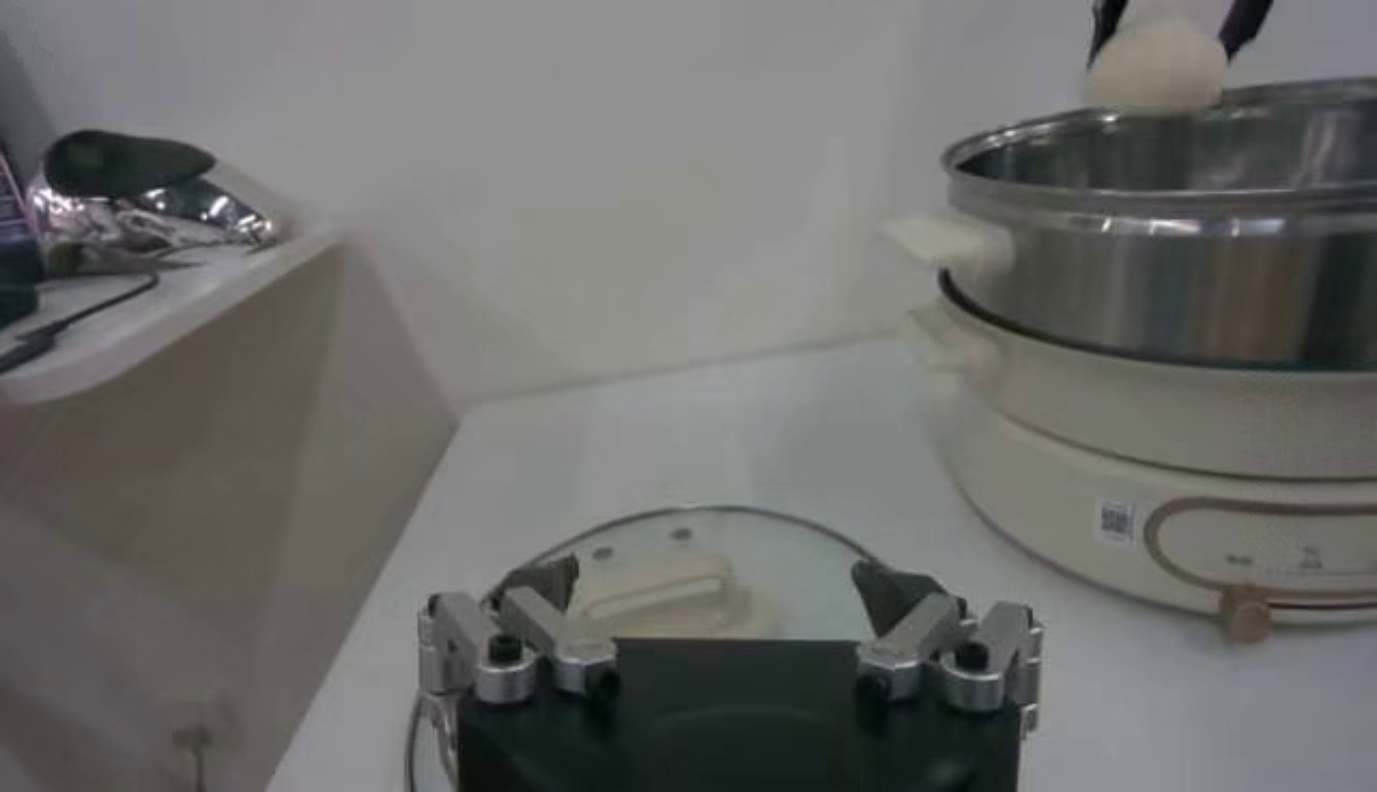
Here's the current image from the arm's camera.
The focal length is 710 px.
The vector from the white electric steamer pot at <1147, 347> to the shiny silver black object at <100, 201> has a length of 74 cm.
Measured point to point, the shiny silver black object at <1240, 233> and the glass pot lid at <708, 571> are 27 cm apart.
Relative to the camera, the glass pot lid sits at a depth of 37 cm.
